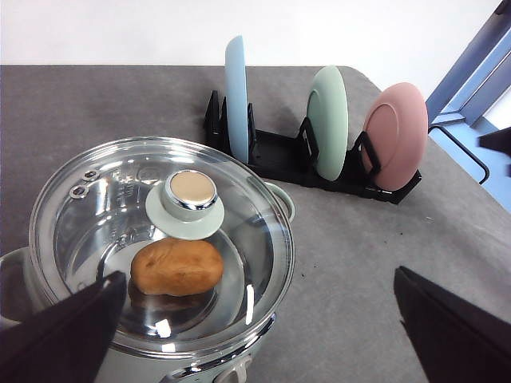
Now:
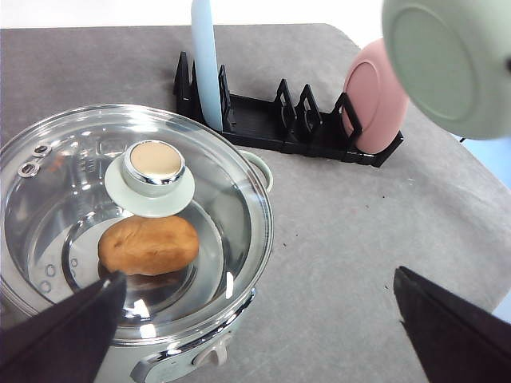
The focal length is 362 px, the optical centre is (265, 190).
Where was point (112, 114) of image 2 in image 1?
[154, 145]
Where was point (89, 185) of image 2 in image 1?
[125, 209]
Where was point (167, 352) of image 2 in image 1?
[191, 368]
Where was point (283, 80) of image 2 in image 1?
[306, 118]
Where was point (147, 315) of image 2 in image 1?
[169, 334]
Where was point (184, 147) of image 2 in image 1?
[216, 177]
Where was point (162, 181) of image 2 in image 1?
[196, 207]
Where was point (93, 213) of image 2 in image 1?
[125, 235]
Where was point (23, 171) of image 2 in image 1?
[74, 192]
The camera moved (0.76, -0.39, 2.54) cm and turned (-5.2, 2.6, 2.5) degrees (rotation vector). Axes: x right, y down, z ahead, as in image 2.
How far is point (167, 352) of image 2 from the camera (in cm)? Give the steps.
Match in image 1: (191, 368)
Lens distortion: small
Without the rotation = (191, 368) rotated by (5.2, -2.6, -2.5) degrees = (184, 334)
Disparity in y = 334 - 352 = -18 px
Pixels from centre = 334 - 190 = 144 px
Depth = (focal length * move down - pixels from centre * move ahead) / disparity = (362 * (-0.39) - 144 * 2.54) / (-18) = (-141.18 - 365.76) / (-18) = -506.94 / (-18) = 28.2 cm
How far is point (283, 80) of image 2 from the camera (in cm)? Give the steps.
Match in image 1: (306, 118)
Lens distortion: small
Without the rotation = (306, 118) rotated by (5.2, -2.6, -2.5) degrees = (286, 82)
Disparity in x = 286 - 283 = 3 px, too small to triangulate
Depth by eye ≈ 66.0 cm
